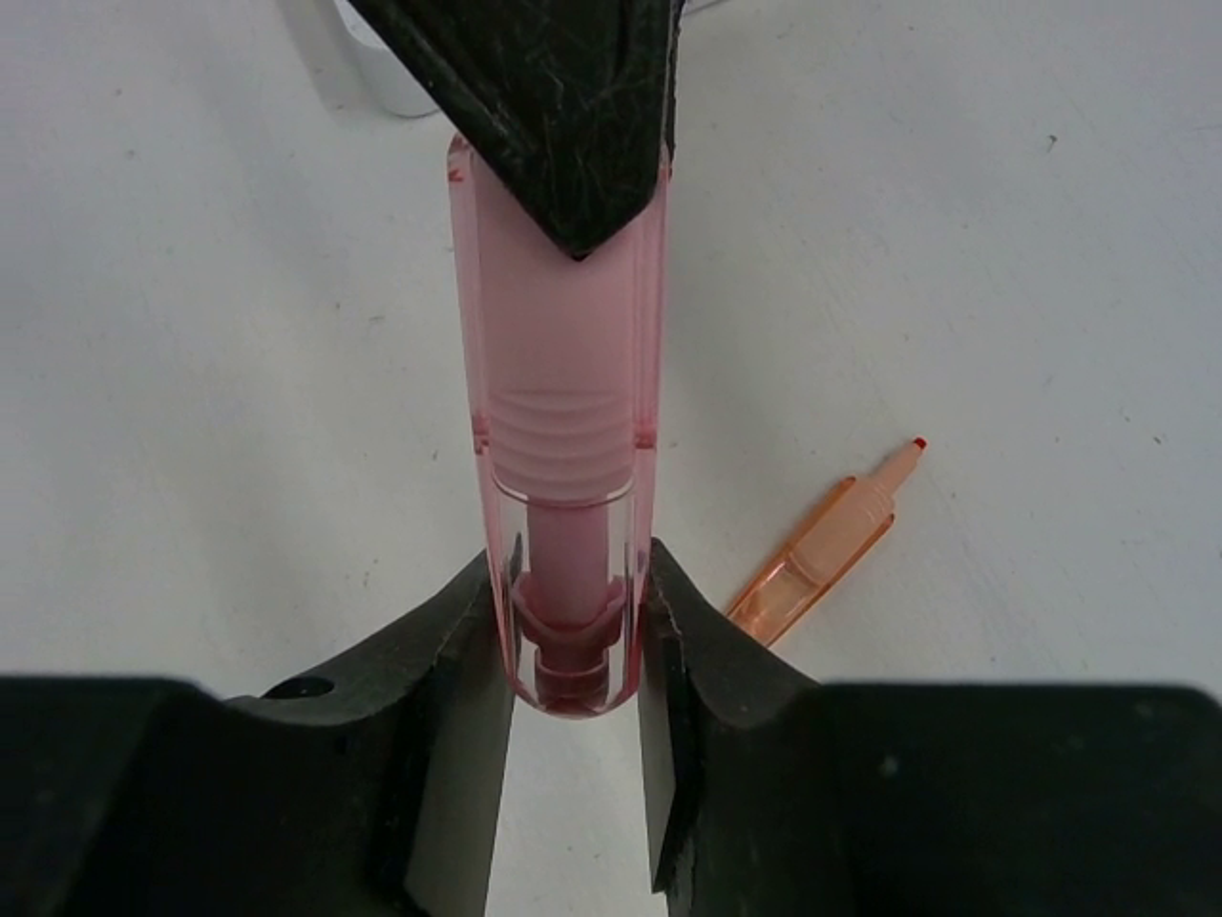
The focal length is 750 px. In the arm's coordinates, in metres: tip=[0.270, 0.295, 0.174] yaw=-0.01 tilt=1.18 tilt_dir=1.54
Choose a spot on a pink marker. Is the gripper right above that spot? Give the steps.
Pink marker: pixel (562, 333)
Where the gripper would land: (580, 553)
Offset right in the picture ≈ -0.003 m
Offset up in the picture ≈ 0.014 m
Picture right, in the arm's axes = (cos(yaw), sin(yaw)) = (cos(-0.01), sin(-0.01)) = (1.000, -0.010)
Picture up, in the arm's axes = (-sin(yaw), cos(yaw)) = (0.010, 1.000)
Move = offset right × picture right + offset up × picture up = -0.003 × (1.000, -0.010) + 0.014 × (0.010, 1.000) = (-0.003, 0.014) m
Target = tip + move = (0.270, 0.295) + (-0.003, 0.014) = (0.267, 0.309) m
Distance to move = √((-0.003)² + 0.014²) = 0.014 m
Lined up (within 0.02 m)? 0.014 < 0.02, so yes
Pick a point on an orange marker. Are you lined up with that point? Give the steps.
Orange marker: pixel (854, 514)
Where the gripper would land: (580, 553)
Offset right in the picture ≈ 0.110 m
Offset up in the picture ≈ 0.042 m
Picture right, in the arm's axes = (cos(yaw), sin(yaw)) = (cos(-0.01), sin(-0.01)) = (1.000, -0.010)
Picture up, in the arm's axes = (-sin(yaw), cos(yaw)) = (0.010, 1.000)
Move = offset right × picture right + offset up × picture up = 0.110 × (1.000, -0.010) + 0.042 × (0.010, 1.000) = (0.110, 0.041) m
Target = tip + move = (0.270, 0.295) + (0.110, 0.041) = (0.380, 0.336) m
Distance to move = √(0.110² + 0.041²) = 0.117 m
Lined up (within 0.02 m)? 0.117 ≥ 0.02, so no
